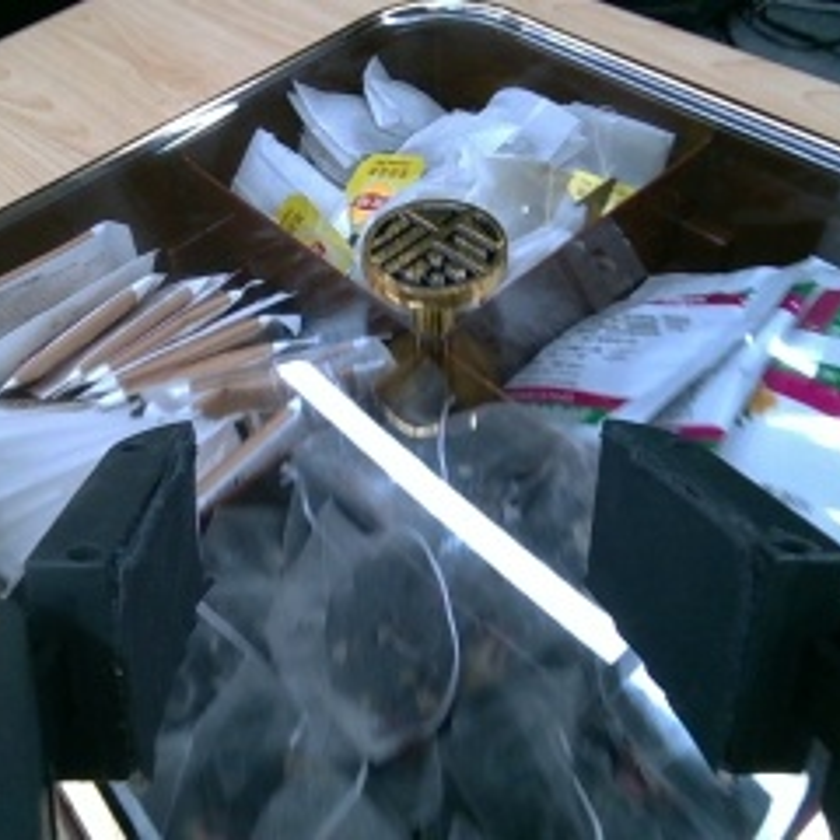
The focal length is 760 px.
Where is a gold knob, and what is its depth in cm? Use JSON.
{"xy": [435, 253], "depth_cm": 16.9}
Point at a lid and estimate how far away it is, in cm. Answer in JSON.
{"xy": [414, 593], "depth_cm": 15.4}
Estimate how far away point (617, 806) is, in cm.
13.2
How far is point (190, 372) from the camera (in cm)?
20.5
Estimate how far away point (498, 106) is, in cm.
26.9
